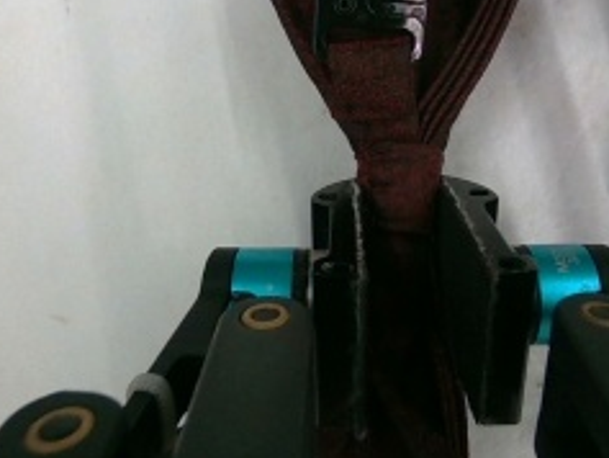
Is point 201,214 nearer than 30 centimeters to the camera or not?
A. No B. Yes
B
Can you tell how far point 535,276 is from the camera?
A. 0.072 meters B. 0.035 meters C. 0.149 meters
A
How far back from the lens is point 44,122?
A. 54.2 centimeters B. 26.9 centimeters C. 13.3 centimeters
C
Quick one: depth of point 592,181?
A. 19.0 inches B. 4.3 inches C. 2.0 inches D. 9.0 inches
B
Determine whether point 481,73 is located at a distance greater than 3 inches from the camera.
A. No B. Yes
B
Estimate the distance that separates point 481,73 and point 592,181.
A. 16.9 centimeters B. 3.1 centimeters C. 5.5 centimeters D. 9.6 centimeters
B
